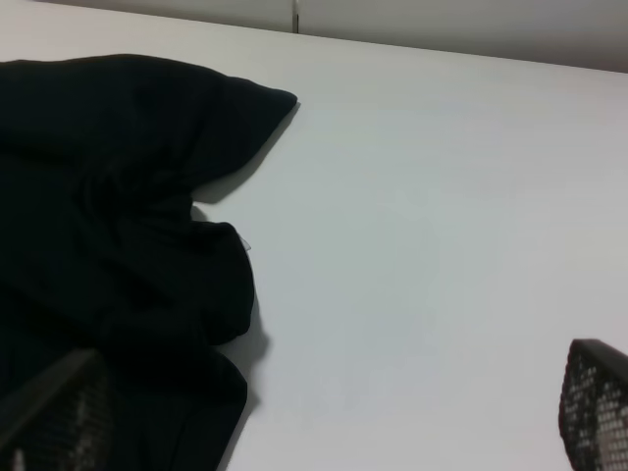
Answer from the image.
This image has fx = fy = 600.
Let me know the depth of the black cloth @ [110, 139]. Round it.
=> About 49 cm
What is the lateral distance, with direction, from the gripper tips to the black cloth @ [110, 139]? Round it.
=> Left by 16 cm
